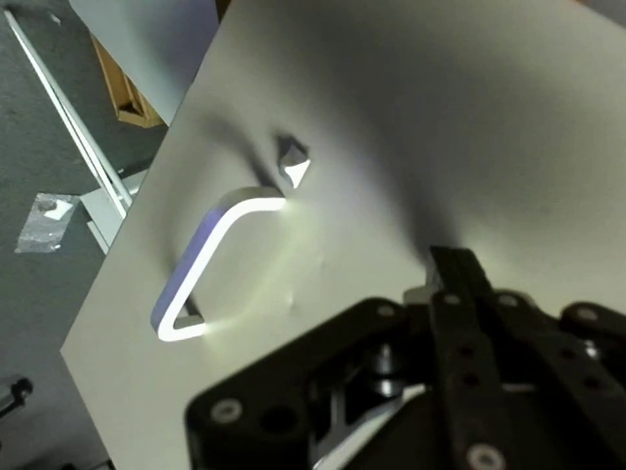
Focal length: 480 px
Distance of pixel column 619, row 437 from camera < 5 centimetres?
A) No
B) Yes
A
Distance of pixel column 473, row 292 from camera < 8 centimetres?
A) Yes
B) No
B
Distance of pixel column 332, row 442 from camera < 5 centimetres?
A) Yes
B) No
B
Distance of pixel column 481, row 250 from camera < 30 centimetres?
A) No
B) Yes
B
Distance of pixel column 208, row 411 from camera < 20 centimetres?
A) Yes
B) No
A
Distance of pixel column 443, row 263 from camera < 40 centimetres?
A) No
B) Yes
B
